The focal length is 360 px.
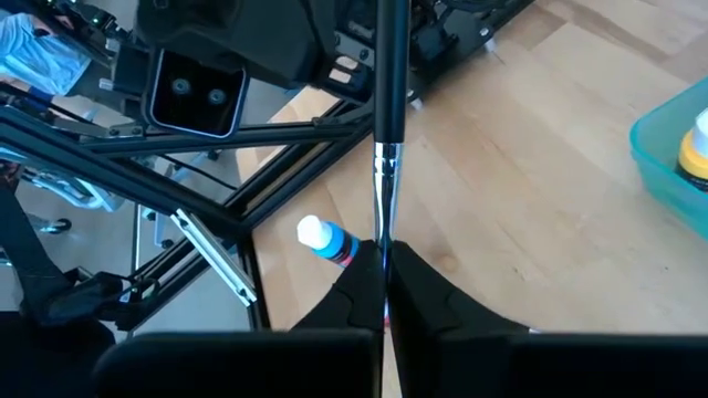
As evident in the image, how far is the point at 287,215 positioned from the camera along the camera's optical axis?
500 mm

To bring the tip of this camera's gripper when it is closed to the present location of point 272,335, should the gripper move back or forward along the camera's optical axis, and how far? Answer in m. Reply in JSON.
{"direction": "back", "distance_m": 0.073}

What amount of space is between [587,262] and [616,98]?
0.153m

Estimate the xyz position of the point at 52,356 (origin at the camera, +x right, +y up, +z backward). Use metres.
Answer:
(-0.424, -0.227, -0.505)

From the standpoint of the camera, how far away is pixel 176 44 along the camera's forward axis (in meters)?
0.145

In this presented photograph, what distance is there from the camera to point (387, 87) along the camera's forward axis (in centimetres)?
8.5

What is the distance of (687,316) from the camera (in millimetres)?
235

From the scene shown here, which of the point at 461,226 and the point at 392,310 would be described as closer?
the point at 392,310

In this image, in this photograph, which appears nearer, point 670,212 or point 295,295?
point 670,212

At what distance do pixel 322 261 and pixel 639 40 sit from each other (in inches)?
15.25

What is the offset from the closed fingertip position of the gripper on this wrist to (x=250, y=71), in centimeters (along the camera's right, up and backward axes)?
(-6.0, 7.9, -6.4)

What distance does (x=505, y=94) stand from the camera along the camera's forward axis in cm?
38.5

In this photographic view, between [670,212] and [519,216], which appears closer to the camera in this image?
[670,212]

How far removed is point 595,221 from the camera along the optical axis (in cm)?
28.7

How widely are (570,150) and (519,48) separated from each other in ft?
0.483

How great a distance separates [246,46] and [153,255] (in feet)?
8.459

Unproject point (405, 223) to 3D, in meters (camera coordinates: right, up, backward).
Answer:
(0.057, -0.030, -0.387)

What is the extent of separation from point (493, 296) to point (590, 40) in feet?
0.895

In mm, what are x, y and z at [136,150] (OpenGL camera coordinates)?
(-231, 49, -383)

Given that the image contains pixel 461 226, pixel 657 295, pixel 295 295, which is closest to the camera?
pixel 657 295

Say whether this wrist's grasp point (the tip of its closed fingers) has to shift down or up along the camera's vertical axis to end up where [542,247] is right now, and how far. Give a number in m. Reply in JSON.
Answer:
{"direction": "down", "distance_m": 0.024}

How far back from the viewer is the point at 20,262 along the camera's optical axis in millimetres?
475

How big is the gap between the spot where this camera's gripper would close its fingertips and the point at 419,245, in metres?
0.266

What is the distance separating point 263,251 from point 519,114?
1.175 ft

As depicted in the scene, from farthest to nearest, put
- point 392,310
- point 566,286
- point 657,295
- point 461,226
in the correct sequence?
point 461,226 → point 566,286 → point 657,295 → point 392,310

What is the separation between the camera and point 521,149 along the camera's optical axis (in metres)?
0.348

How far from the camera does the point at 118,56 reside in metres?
0.173
